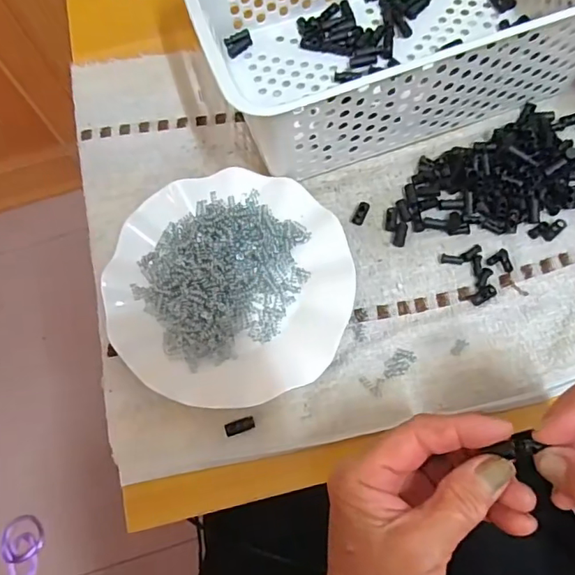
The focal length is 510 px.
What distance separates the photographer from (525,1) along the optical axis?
461 mm

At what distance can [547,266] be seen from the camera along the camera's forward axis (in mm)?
390

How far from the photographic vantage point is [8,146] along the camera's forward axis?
0.848 metres

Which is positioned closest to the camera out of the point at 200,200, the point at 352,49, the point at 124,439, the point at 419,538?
the point at 419,538

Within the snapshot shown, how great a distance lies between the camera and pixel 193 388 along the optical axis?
1.177 feet

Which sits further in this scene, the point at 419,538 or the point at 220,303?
the point at 220,303

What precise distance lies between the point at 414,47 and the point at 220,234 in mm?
251

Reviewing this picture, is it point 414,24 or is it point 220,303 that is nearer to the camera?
point 220,303

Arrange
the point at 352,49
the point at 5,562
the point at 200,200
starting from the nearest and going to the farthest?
the point at 200,200
the point at 352,49
the point at 5,562

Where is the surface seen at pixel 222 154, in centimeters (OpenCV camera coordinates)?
(-5.6, -11.5, 44.1)

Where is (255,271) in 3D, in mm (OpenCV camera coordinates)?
(-24, -13, 391)

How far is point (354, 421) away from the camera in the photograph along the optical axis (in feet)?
1.179

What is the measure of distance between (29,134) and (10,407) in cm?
46.2

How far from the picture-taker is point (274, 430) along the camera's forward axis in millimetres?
363

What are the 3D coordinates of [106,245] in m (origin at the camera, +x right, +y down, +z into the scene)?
(-0.149, -0.035, 0.420)

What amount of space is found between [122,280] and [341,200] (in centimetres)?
18.6

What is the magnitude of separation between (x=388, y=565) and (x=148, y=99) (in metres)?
0.418

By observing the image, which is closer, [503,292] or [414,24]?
[503,292]

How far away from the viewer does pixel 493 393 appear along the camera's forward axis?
14.22 inches

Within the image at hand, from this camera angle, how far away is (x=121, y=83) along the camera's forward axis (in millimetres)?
475

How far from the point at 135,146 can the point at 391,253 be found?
0.242 m

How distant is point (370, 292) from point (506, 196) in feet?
0.430

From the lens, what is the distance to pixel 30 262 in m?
0.925
